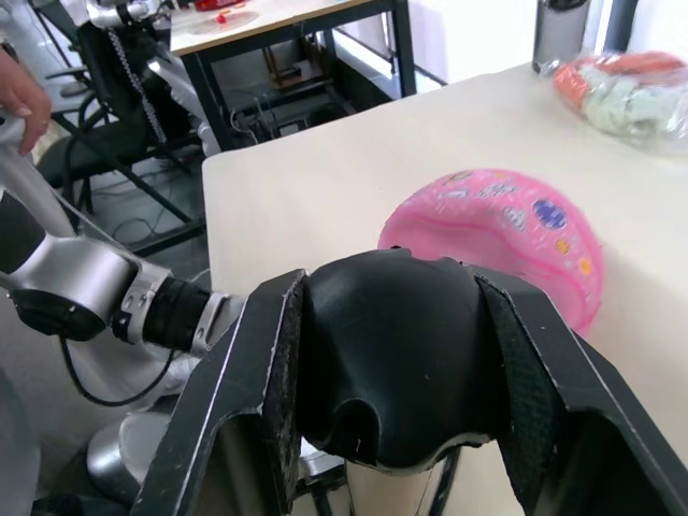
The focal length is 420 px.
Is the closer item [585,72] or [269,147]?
[585,72]

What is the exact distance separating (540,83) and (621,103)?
9.11 inches

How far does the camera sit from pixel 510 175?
324mm

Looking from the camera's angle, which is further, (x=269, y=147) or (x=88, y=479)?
(x=269, y=147)

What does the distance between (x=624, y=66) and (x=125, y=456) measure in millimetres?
879

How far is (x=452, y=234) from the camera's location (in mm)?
323

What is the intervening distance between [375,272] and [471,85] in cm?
87.3

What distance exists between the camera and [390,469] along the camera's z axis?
0.065m

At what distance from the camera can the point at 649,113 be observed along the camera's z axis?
561 mm

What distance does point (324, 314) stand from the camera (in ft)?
0.263

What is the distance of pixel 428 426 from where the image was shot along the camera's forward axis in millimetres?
66

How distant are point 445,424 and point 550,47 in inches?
35.13

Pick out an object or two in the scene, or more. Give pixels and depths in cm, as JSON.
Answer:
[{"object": "black handle", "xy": [389, 354], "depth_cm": 7.1}]

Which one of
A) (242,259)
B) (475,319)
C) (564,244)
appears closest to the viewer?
(475,319)

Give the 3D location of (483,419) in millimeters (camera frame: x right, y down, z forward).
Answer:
(24, 28, 71)

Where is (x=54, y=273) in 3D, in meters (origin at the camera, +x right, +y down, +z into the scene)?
(-0.232, 0.015, 0.334)

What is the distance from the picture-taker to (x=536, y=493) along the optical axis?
0.063m

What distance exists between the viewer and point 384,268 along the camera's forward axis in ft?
0.278
